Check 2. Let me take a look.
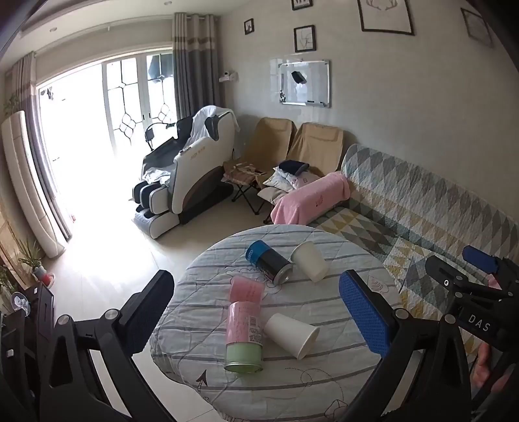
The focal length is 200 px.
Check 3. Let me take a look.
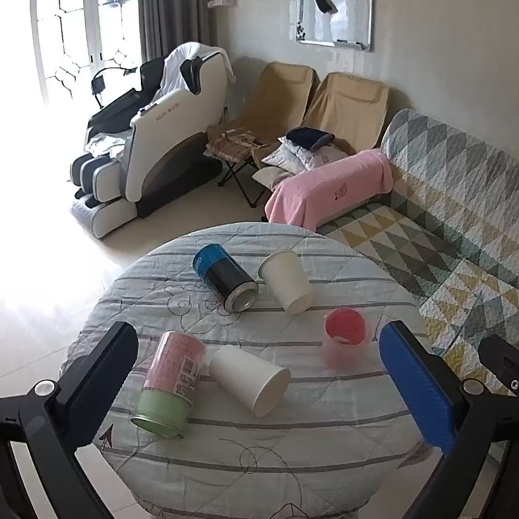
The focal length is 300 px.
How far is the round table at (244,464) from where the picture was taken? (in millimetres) roughly 287 millimetres
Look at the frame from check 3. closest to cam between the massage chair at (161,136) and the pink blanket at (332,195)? the pink blanket
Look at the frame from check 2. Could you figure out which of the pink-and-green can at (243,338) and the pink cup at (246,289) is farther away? the pink cup
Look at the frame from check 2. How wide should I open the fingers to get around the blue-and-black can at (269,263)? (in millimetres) roughly 60 millimetres
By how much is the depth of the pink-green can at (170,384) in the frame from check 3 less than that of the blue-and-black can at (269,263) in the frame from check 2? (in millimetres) 136 millimetres
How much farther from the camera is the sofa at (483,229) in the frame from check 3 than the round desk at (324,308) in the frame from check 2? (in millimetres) 606 millimetres
